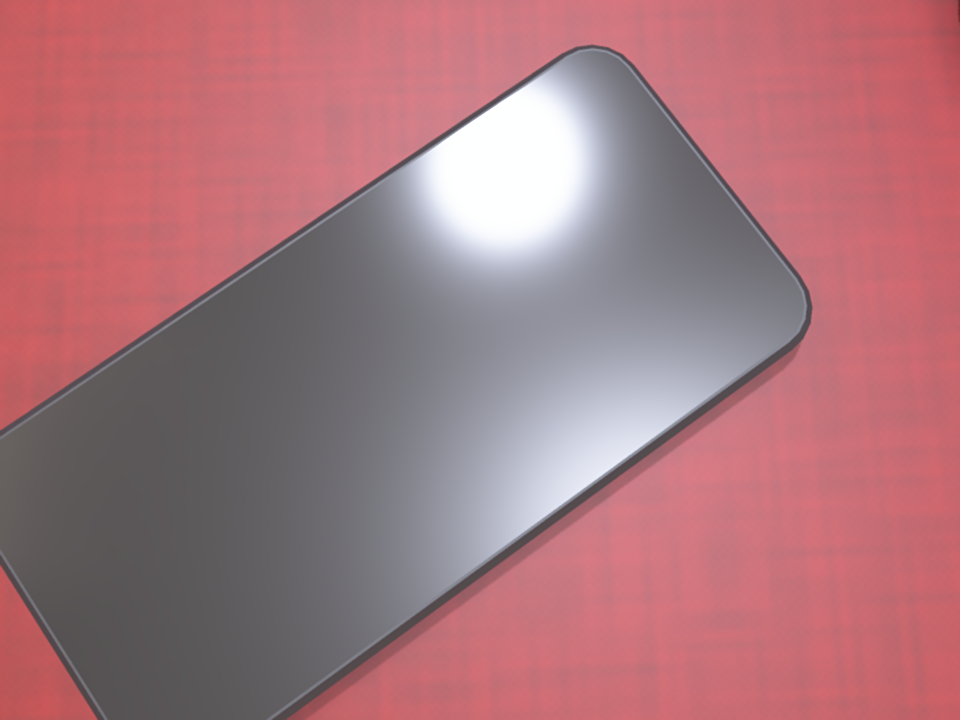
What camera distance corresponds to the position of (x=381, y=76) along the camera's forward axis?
0.708ft

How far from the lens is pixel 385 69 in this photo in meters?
0.216

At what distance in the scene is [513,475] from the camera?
0.194 metres

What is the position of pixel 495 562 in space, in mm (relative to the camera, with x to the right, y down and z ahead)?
(3, 36, 192)

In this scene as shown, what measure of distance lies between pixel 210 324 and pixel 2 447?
0.139ft

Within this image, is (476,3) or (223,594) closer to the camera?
(223,594)

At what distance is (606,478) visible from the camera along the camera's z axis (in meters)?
0.194

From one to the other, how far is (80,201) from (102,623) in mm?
80

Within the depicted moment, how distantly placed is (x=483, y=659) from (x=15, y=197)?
0.125m

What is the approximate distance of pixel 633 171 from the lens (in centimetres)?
20.4

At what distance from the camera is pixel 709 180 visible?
8.03 inches

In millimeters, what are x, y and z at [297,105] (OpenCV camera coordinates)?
(-36, -50, 214)

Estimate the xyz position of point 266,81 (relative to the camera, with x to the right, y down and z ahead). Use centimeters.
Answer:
(-4.2, -5.5, 21.5)

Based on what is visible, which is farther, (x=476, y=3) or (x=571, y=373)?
(x=476, y=3)

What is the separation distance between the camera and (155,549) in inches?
7.51

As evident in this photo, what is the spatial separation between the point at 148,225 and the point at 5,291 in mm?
29

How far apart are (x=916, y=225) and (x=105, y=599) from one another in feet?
0.543

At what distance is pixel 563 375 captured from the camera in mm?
197

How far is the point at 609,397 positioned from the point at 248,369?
6.5cm

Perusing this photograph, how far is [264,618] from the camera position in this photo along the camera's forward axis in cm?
18.9
